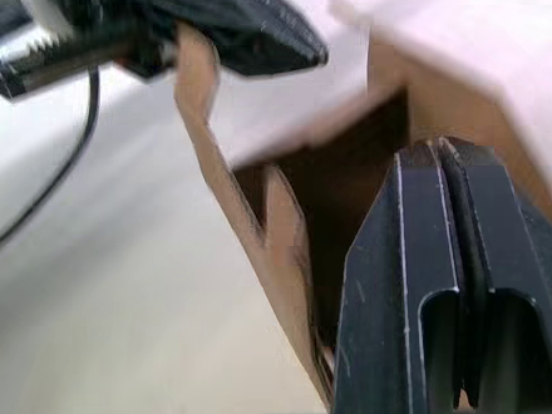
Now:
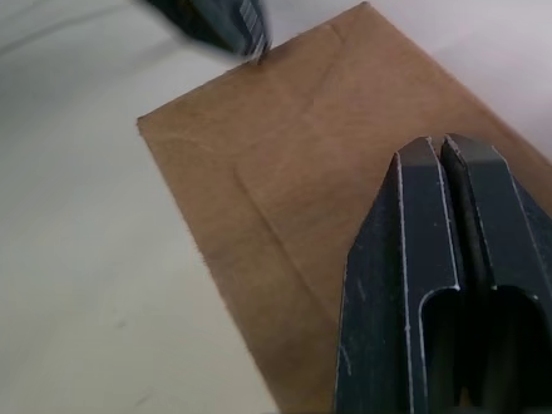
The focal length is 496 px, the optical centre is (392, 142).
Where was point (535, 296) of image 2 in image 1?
on the gripper
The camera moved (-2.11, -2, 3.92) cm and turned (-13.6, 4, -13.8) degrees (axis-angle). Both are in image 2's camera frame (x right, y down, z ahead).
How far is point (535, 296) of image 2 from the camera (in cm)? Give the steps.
Same point in image 1: it moves with the camera, so can't triangulate
Depth ~ 5.9 cm
